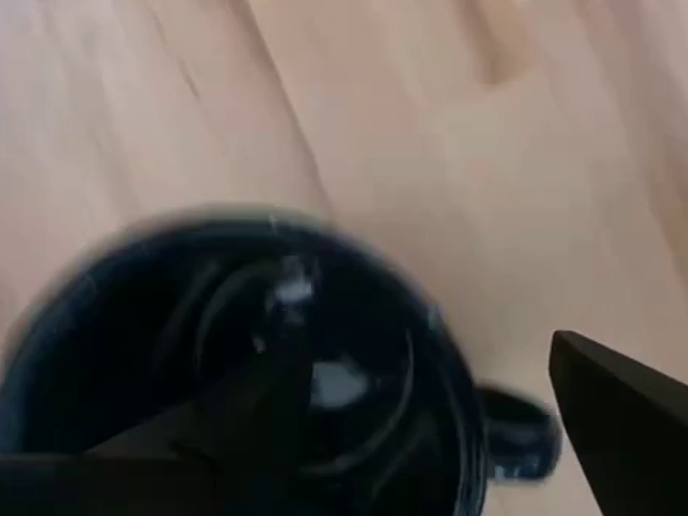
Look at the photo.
What is the depth value of the spot at (54, 279), in centimetres? Roughly is fine. Write numbers in words.
twenty centimetres
What's the distance to the spot at (89, 235) from the camera position, in centimetres? Roughly is fine. Write numbers in words.
twenty centimetres
So how far away from us is the spot at (491, 395) in this picture, in centimetres? Roughly is fine. Write numbers in words.
eighteen centimetres
Distance of the spot at (553, 150) from the lens, in centimetres? Roughly is fine. Write numbers in words.
eighteen centimetres
What is the distance between the spot at (491, 395) and the spot at (612, 333), measured point to point, in centimetres? Roughly is fine. Write numbers in words.
five centimetres
What distance is the spot at (612, 333) from the camera at, in centimetres? Roughly is fine. Write numbers in words.
eighteen centimetres
distance camera the spot at (279, 66)
(Unit: centimetres) Roughly is fine. Write numbers in words.
nineteen centimetres
If I'm looking through this camera, how far away is the spot at (484, 181), in centimetres? Roughly is fine. Write numbers in words.
eighteen centimetres
